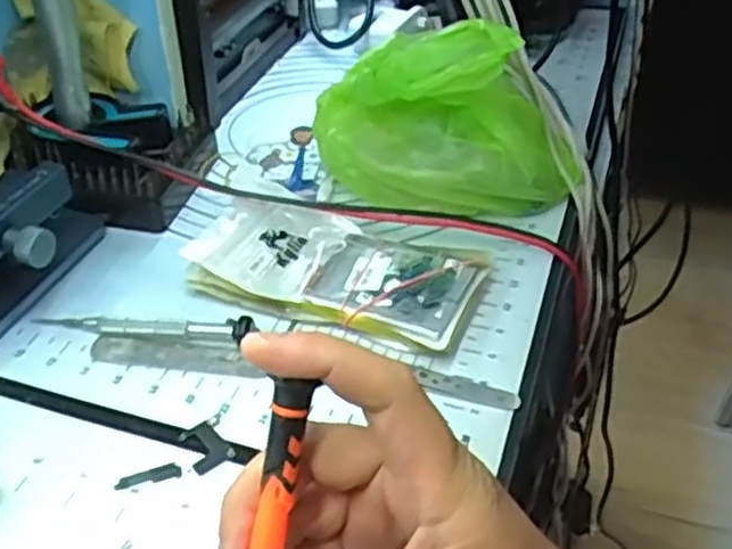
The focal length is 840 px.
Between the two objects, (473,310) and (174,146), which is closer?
(473,310)

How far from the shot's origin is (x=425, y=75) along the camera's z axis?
48.0cm

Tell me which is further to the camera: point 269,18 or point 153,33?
point 269,18

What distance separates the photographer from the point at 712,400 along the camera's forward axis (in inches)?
54.96

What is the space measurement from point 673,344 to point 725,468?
27.7 cm

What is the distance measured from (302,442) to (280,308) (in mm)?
189

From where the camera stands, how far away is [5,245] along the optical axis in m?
0.416

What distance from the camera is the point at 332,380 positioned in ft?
0.820

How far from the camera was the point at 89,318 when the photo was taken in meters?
0.444

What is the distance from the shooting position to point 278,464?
0.260 meters

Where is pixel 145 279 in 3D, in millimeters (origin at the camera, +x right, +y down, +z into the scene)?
(-127, 3, 479)

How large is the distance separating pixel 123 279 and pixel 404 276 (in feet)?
0.532

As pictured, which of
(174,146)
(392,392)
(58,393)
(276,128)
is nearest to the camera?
(392,392)

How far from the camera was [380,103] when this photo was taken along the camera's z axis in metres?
0.507

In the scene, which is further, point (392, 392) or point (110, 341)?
point (110, 341)

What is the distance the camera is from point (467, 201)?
498 mm

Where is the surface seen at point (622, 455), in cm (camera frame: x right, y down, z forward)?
(38.6, 27.2, 127.8)

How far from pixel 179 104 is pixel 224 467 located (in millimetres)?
304

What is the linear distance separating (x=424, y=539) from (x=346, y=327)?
0.188 metres

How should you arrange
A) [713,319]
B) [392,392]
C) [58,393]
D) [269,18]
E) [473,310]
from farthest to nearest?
[713,319] > [269,18] > [473,310] > [58,393] > [392,392]

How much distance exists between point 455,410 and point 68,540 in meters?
0.182

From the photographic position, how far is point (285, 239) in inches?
18.98

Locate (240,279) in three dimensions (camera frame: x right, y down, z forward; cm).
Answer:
(-6.7, 0.3, 44.8)
